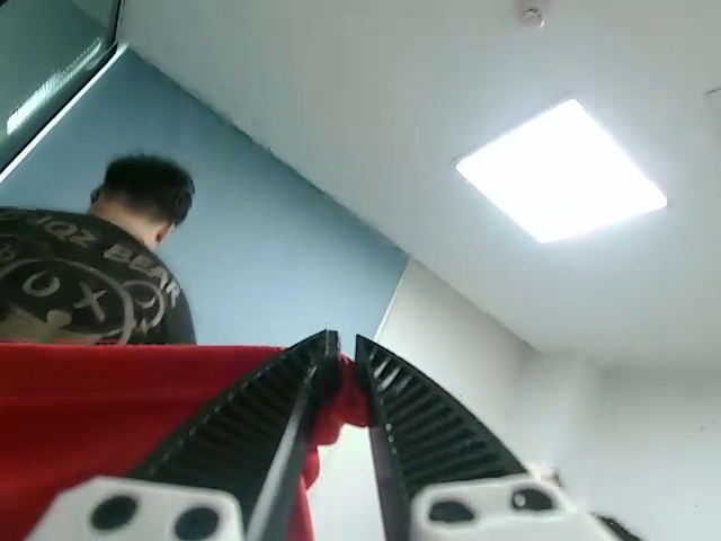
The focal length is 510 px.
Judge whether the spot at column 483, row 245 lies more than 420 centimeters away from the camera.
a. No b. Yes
a
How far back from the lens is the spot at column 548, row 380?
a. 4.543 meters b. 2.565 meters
b
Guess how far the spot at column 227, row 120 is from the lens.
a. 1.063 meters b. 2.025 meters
b
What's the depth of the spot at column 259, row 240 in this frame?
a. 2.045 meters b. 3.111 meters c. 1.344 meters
a
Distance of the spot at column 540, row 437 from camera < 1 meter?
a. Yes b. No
b
